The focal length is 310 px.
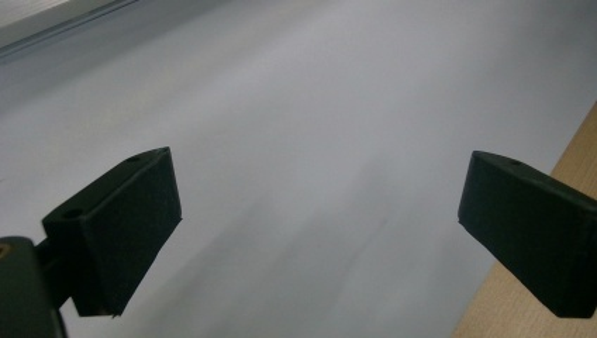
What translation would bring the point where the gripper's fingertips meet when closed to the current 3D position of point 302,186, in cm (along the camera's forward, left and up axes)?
(3.0, 0.8, -0.6)

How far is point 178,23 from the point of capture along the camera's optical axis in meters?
0.193

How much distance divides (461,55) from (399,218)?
129 mm

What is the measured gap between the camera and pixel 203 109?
0.161m

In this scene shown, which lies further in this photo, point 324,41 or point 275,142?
point 324,41

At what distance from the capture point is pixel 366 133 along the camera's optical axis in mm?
161

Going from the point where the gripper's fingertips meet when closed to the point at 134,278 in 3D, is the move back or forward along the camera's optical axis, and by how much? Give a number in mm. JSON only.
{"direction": "back", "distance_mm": 36}

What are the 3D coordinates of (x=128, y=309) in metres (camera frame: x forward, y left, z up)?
(0.112, 0.063, -0.052)

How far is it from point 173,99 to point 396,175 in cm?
12.2

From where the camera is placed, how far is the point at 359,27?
204mm

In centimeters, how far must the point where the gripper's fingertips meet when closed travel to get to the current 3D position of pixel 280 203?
3.4

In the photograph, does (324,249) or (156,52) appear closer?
(324,249)

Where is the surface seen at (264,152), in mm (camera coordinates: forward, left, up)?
(150, 17, 8)

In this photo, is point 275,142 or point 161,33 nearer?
point 275,142

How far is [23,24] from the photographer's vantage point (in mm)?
164

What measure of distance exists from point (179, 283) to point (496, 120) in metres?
0.182

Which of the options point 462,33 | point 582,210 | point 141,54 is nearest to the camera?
point 582,210

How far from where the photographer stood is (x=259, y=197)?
13.8 cm

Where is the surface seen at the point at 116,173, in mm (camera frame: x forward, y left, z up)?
(77, 46, -1)

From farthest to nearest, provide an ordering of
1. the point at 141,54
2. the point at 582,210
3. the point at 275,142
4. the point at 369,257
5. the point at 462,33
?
the point at 462,33 → the point at 141,54 → the point at 275,142 → the point at 369,257 → the point at 582,210

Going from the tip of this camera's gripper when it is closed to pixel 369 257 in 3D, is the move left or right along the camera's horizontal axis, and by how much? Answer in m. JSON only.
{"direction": "right", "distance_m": 0.020}

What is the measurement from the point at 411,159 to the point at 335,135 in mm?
40

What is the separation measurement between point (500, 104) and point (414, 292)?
0.417ft

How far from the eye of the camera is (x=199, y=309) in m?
0.113

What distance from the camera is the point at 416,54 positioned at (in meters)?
0.195

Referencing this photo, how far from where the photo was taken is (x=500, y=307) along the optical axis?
122 mm

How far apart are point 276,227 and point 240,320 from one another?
0.125ft
